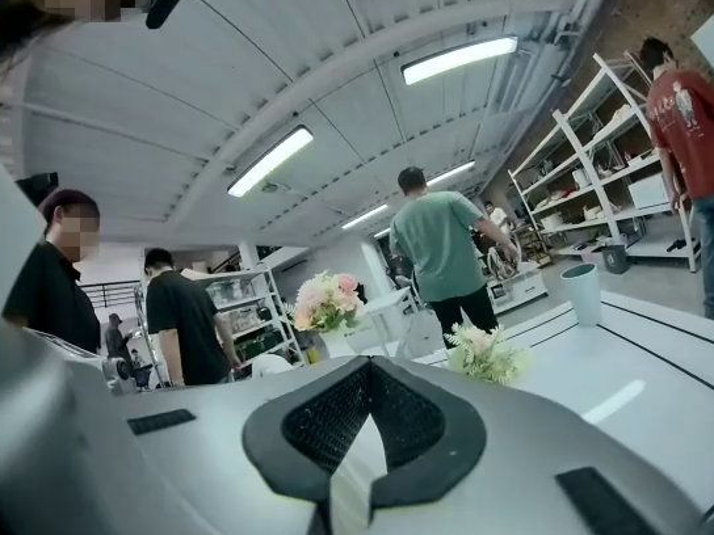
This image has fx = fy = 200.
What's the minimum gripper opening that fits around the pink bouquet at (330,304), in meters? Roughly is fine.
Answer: Maybe 0.13 m.
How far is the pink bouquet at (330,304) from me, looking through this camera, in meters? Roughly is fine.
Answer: The pink bouquet at (330,304) sits about 0.39 m away.
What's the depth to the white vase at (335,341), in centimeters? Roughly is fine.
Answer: The white vase at (335,341) sits about 43 cm away.
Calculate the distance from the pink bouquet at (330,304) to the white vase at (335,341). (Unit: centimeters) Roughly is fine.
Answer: My estimate is 11 cm.
